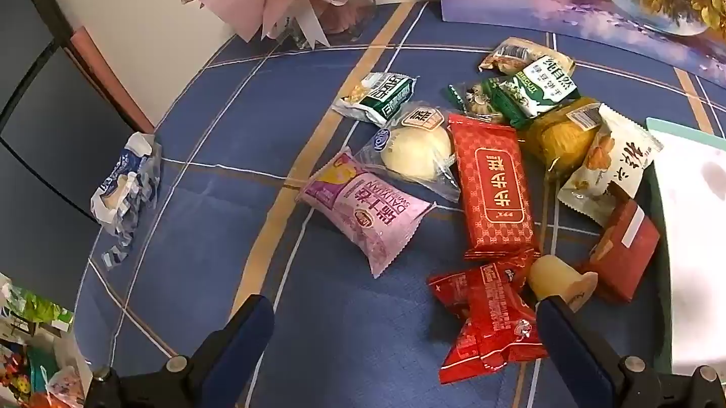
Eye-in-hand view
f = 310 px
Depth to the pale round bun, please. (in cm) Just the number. 22.0
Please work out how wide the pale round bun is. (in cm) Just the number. 5.1
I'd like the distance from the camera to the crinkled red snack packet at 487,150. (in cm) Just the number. 22.9
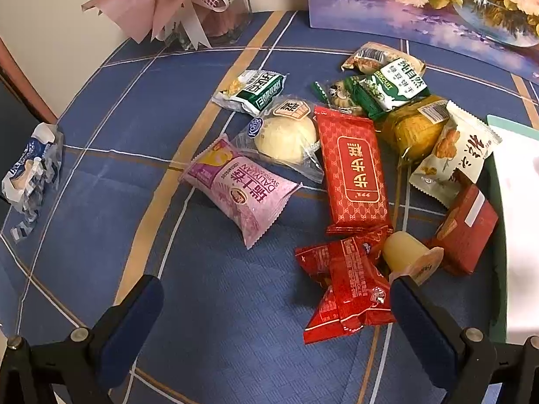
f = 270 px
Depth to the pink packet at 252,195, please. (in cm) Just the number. 20.5
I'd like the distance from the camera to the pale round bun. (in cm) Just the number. 21.2
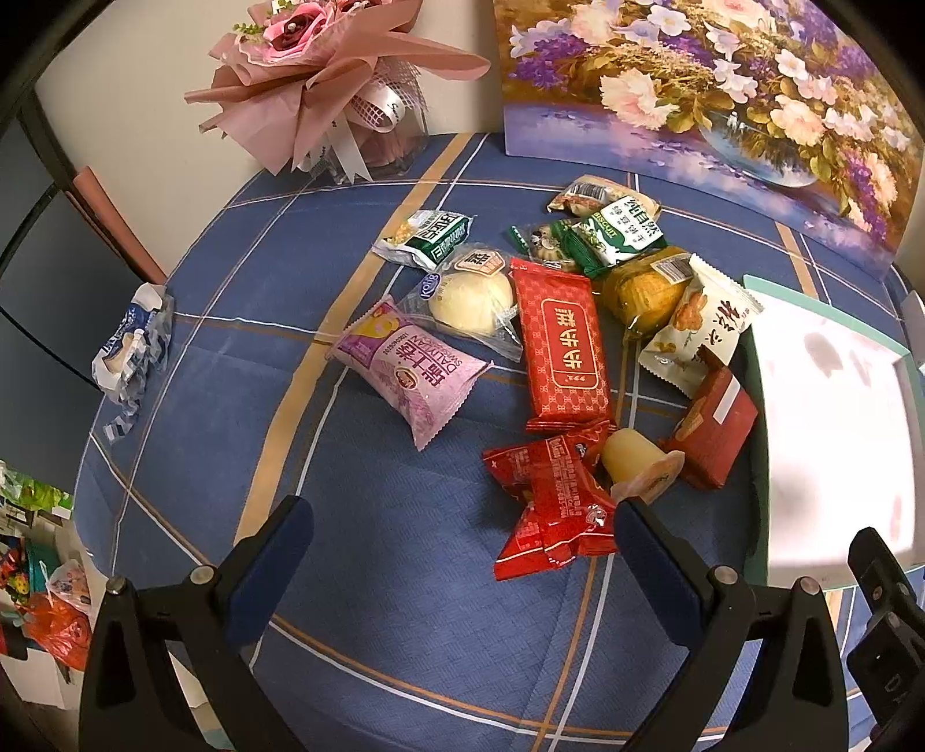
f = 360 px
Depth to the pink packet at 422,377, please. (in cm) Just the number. 20.0
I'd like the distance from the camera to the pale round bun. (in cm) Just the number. 20.6
